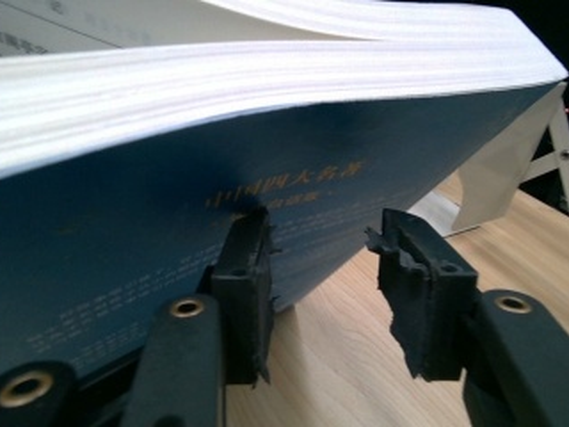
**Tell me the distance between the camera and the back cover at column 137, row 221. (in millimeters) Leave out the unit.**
86

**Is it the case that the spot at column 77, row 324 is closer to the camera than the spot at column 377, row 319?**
yes

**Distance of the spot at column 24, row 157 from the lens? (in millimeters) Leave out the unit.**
57

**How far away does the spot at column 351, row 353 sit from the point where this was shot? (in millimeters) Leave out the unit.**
273

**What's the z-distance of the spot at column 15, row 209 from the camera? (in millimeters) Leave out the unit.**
63

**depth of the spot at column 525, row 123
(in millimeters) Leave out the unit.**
317

